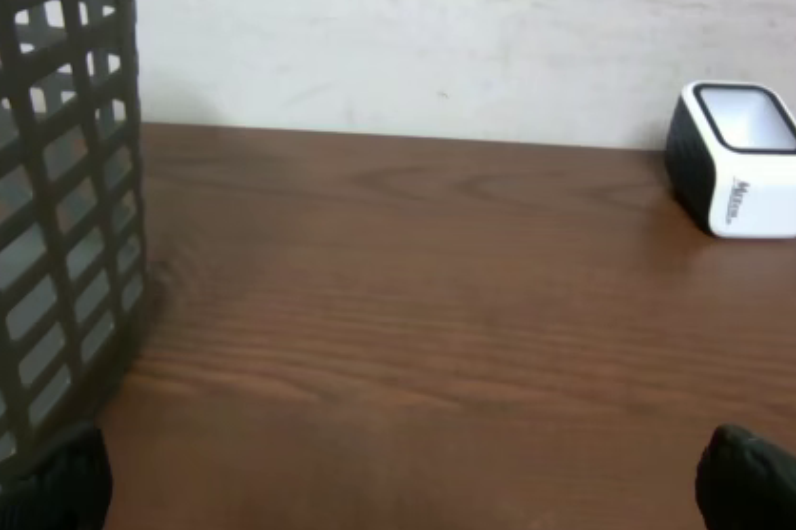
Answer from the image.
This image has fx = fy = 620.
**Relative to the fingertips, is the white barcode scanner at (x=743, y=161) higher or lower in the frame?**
higher

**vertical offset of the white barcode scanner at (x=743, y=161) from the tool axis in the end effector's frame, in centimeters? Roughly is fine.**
down: 7 centimeters

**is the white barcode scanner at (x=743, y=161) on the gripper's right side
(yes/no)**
yes

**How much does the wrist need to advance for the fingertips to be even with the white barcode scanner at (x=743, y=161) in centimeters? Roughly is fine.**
35 centimeters

